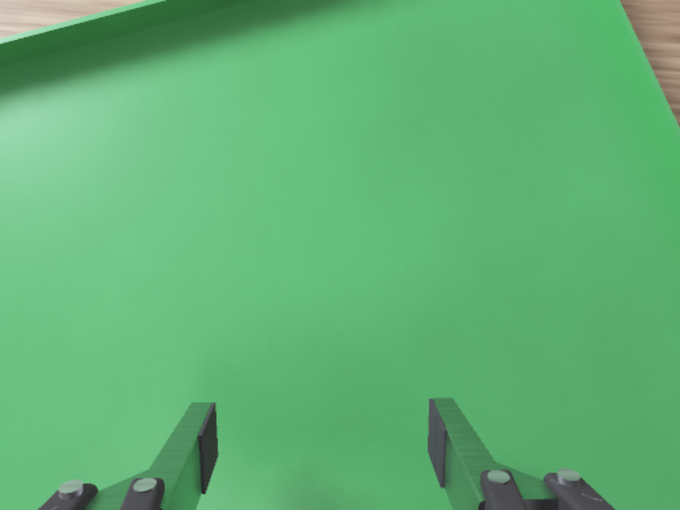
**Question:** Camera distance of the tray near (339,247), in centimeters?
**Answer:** Close to 19.1 cm.

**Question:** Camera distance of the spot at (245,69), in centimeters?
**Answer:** Close to 20.2 cm.

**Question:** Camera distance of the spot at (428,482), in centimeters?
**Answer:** Close to 17.6 cm.

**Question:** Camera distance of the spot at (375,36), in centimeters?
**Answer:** Close to 20.7 cm.

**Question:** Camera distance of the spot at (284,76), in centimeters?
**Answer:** Close to 20.2 cm.

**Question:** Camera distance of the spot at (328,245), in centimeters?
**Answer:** Close to 19.1 cm.

